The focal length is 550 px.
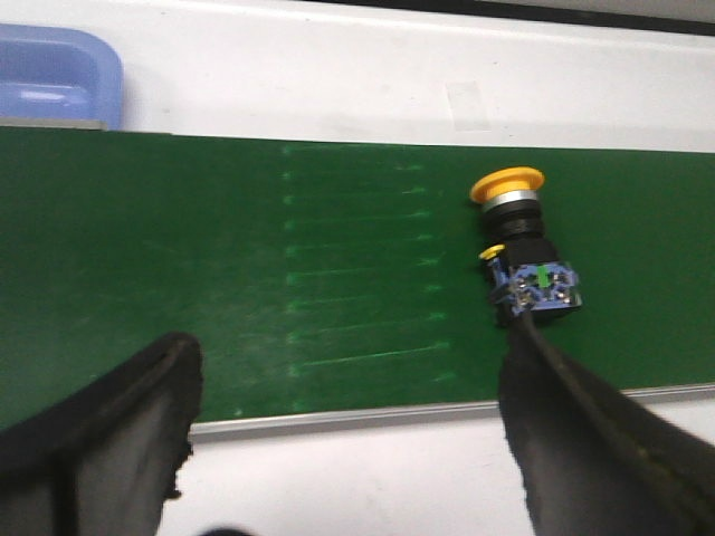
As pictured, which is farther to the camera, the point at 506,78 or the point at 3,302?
the point at 506,78

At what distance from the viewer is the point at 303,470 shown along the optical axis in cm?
29.2

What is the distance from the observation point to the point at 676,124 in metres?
0.47

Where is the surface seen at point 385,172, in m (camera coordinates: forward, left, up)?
(0.309, -0.015, 0.040)

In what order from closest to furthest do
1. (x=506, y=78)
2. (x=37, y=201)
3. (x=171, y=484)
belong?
(x=171, y=484) → (x=37, y=201) → (x=506, y=78)

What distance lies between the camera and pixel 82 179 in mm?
273

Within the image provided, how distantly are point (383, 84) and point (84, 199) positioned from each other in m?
0.24

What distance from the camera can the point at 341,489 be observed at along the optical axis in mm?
291

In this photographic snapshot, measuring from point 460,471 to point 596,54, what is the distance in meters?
0.38

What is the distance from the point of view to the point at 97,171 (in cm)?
27.6

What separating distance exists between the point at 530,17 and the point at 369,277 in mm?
339

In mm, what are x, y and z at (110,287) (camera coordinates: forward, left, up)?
(254, 114, -20)

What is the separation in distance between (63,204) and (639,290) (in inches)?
12.04

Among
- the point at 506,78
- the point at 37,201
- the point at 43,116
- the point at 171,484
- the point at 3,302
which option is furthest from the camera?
the point at 506,78

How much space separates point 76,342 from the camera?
0.24 meters

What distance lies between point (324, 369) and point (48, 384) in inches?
4.59

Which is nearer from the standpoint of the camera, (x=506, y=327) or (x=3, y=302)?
(x=3, y=302)

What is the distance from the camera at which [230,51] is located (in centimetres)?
41.0

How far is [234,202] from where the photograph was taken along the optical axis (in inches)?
11.16

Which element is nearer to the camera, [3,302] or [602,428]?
[602,428]

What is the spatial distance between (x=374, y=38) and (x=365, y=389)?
0.982 feet

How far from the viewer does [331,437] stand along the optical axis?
303mm

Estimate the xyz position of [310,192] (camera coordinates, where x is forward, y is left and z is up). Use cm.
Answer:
(29.5, 2.6, 2.7)
